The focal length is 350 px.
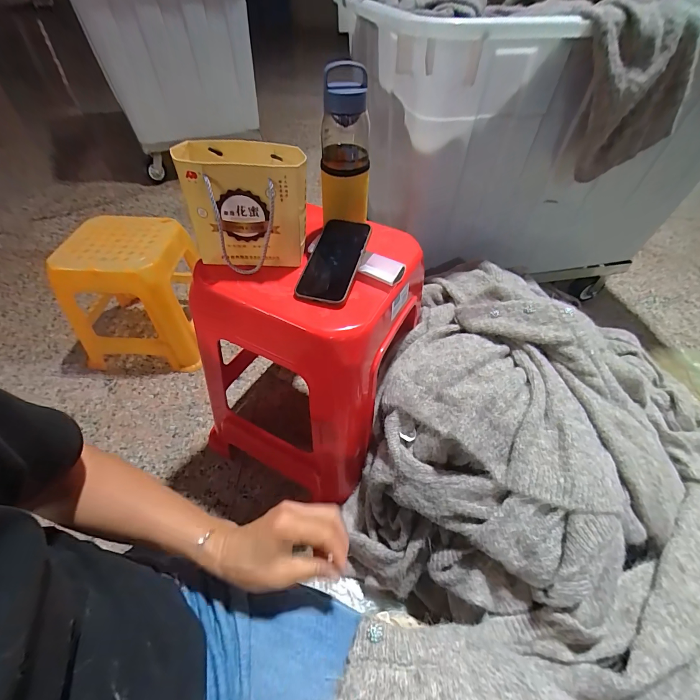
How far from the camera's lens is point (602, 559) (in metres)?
0.490

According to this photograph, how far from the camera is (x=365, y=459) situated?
670 mm

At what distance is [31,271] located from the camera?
1142 mm

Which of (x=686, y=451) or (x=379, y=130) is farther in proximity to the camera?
(x=379, y=130)

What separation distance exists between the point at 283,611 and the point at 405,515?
275 millimetres

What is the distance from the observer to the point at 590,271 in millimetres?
1068

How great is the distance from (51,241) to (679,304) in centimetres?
227.4

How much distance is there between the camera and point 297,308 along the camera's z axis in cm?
47.7

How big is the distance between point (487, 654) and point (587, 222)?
37.72 inches

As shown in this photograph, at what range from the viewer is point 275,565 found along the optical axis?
32.1cm

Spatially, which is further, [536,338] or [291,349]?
[536,338]

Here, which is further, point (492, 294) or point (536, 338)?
point (492, 294)

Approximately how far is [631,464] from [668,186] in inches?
28.94

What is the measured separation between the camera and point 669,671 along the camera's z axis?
1.512 ft

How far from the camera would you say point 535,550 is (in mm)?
493

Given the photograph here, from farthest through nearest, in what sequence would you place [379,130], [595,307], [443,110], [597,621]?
[595,307] > [379,130] > [443,110] > [597,621]

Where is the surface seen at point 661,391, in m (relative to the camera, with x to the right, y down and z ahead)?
(0.628, 0.084, 0.697)

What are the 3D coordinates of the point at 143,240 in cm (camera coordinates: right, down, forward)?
(-48.5, -25.8, 81.3)

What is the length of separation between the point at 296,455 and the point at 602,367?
0.558 metres

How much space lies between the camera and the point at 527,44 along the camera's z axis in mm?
562

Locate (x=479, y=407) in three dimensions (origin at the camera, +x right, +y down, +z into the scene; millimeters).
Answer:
(187, 83, 500)

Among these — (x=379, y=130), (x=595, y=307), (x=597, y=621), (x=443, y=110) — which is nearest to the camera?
(x=597, y=621)

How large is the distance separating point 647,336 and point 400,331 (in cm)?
97.7
